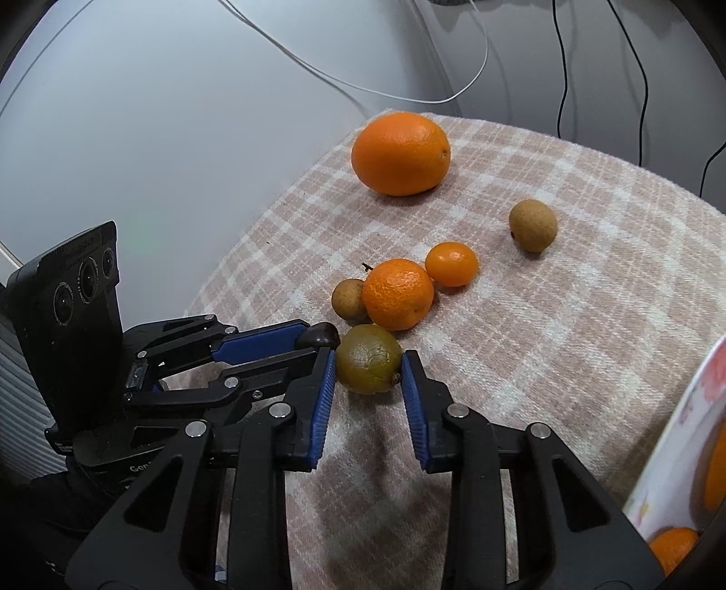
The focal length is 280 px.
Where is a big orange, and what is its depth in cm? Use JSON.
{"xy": [402, 154], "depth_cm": 16.9}
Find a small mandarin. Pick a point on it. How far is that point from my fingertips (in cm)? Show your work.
Where the fingertips would meet: at (367, 363), depth: about 12.9 cm
Small mandarin: at (452, 265), depth: about 13.8 cm
Forward = object depth - fingertip depth = 13.8 - 12.9 = 0.9 cm
Right of the fingertips: about 4.4 cm
Down from the fingertips: about -4.7 cm
Straight-line distance = sqrt(forward^2 + right^2 + down^2) = sqrt(0.9^2 + 4.4^2 + (-4.7)^2) = 6.5 cm
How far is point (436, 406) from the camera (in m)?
0.082
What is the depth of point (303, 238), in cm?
24.2
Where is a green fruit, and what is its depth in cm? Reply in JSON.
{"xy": [366, 355], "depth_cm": 11.5}
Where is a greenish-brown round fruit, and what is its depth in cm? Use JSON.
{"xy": [346, 300], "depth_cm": 15.7}
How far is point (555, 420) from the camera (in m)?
0.091
